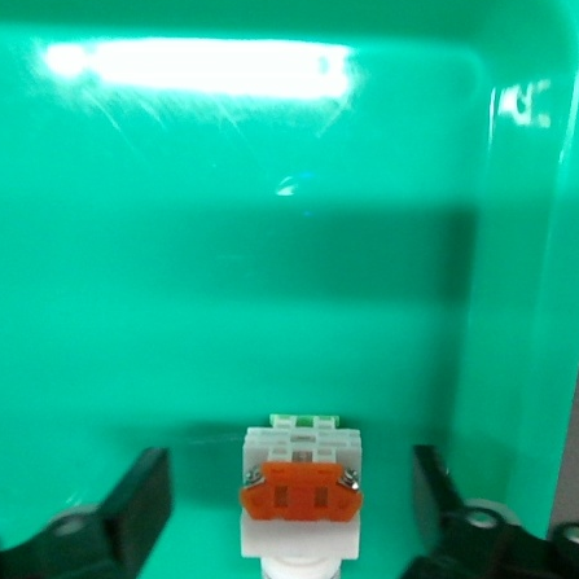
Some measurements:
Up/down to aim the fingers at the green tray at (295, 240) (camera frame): up
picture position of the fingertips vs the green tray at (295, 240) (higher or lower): lower
